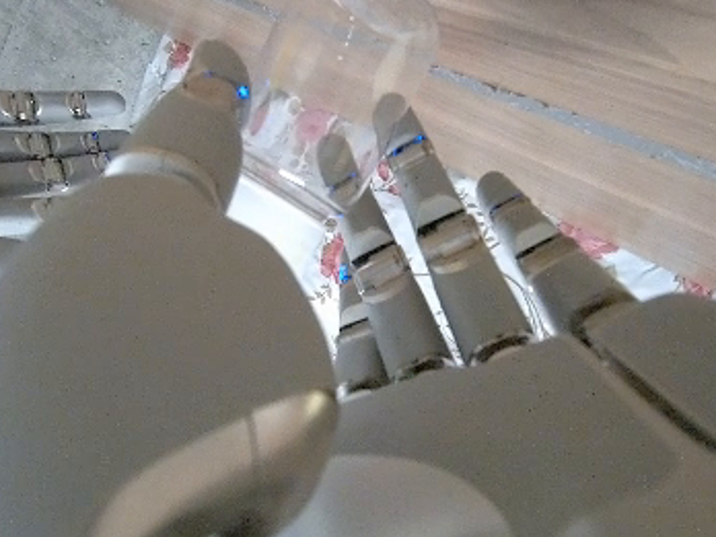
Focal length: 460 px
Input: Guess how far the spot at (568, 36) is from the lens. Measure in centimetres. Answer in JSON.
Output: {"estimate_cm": 18.1}
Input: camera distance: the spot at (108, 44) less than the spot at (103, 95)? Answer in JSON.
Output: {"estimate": false}
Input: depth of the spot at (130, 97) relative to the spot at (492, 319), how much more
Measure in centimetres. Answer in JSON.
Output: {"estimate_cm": 72.2}
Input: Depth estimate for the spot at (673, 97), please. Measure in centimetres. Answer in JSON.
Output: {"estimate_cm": 18.4}
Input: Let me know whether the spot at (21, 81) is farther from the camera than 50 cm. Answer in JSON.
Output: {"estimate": true}
